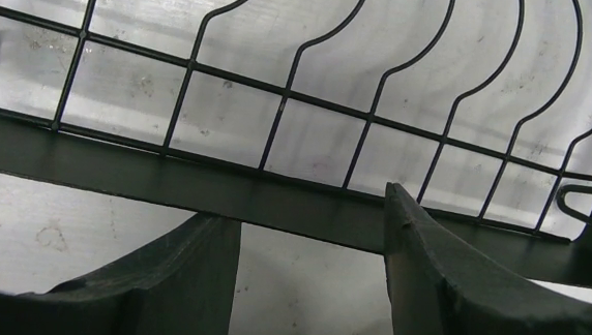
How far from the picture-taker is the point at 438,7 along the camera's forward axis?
0.644 ft

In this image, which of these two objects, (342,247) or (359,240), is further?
(342,247)

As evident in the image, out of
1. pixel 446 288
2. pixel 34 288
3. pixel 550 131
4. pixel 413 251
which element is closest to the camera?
pixel 446 288

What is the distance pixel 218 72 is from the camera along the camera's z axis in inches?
7.28

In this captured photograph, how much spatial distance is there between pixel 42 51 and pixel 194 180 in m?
0.073

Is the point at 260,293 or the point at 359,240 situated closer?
the point at 359,240

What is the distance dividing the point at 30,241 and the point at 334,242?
4.88 inches

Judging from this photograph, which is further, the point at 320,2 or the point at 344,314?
the point at 344,314

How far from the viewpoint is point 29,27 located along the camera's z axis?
167 mm

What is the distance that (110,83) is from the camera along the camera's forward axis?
0.178 m

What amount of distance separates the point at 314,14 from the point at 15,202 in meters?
0.141

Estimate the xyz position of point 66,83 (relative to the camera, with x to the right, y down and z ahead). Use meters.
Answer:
(-0.087, -0.032, 0.175)

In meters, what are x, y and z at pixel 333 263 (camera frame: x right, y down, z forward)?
(0.019, 0.047, 0.222)

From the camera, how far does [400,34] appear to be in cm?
19.6

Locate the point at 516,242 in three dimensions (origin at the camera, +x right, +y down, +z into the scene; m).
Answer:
(0.115, 0.039, 0.227)

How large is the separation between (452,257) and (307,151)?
122mm

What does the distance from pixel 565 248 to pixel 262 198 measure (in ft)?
0.575

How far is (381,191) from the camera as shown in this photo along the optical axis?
0.711 ft

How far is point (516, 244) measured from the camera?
225mm

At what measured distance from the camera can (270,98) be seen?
19.2 cm

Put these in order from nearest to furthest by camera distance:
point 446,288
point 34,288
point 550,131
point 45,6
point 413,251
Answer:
point 446,288
point 413,251
point 45,6
point 34,288
point 550,131

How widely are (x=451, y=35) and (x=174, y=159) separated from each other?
0.447 ft

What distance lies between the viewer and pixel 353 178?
21.1 centimetres
